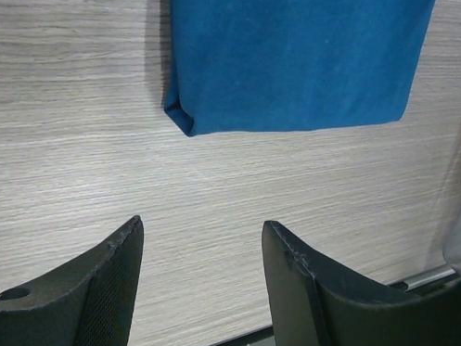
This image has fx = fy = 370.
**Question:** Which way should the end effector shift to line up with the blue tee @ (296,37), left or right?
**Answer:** Right.

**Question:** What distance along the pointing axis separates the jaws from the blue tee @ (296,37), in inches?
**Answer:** 5.5in.

